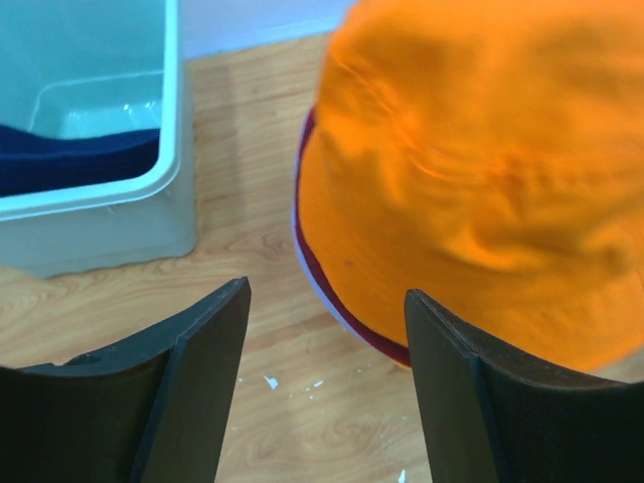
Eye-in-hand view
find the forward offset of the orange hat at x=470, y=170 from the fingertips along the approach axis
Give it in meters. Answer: approximately 0.025 m
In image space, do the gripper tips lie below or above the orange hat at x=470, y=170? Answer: below
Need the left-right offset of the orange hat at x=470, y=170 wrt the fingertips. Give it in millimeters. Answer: 49 mm right
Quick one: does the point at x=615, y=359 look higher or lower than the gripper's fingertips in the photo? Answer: lower
